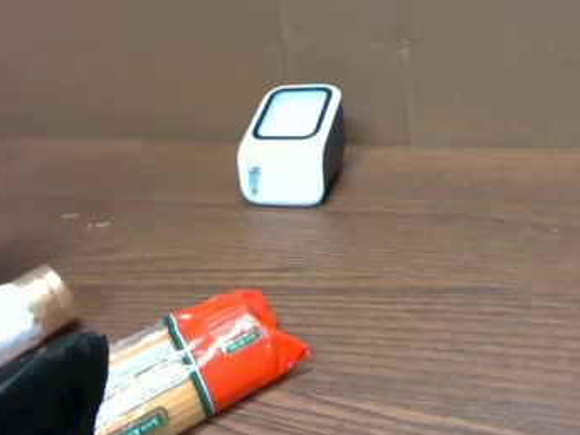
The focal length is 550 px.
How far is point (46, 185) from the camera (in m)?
0.66
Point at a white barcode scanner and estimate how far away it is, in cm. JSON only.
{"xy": [293, 140], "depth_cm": 53.8}
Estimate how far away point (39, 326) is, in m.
0.37
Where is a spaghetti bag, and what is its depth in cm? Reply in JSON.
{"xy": [204, 358], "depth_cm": 31.7}
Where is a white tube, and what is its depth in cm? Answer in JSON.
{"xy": [2, 326], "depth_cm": 36.0}
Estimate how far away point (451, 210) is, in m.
0.51
